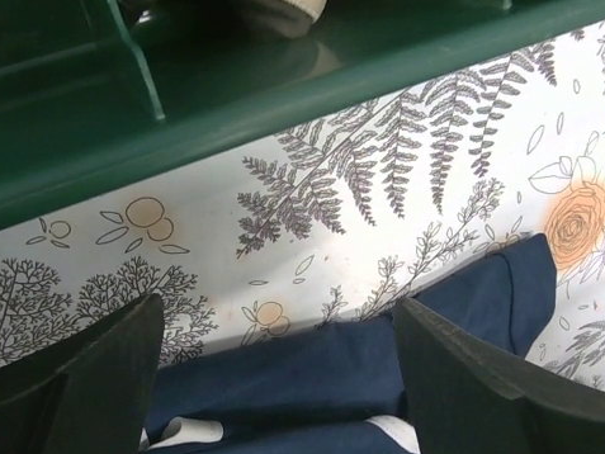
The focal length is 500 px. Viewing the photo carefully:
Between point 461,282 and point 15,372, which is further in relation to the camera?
point 461,282

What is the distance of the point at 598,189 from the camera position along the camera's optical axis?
23.4 cm

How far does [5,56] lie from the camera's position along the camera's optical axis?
0.121 meters

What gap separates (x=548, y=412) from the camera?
6.5 centimetres

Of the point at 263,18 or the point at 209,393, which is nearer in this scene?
the point at 263,18

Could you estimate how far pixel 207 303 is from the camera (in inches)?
6.65

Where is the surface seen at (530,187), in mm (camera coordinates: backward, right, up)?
(-215, 97, 17)

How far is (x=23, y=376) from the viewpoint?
8.2 centimetres

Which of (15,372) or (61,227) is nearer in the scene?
(15,372)

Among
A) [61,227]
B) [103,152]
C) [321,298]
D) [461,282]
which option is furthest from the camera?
[461,282]

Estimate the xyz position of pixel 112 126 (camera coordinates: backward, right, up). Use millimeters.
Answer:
(-70, -27, 14)

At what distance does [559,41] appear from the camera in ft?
0.635

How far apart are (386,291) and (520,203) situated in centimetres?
7.1

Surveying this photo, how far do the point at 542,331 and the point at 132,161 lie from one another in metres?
0.229

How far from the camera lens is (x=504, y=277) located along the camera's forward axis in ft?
0.708

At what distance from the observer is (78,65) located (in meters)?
0.120

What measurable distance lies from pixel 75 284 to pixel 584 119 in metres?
0.208

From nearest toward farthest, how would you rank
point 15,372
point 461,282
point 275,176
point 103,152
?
1. point 103,152
2. point 15,372
3. point 275,176
4. point 461,282

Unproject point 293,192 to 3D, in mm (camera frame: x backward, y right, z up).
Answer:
(-168, -3, 12)

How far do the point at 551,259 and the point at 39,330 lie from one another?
0.209m

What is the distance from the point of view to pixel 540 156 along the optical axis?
21.1 centimetres

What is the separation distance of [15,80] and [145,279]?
0.068m
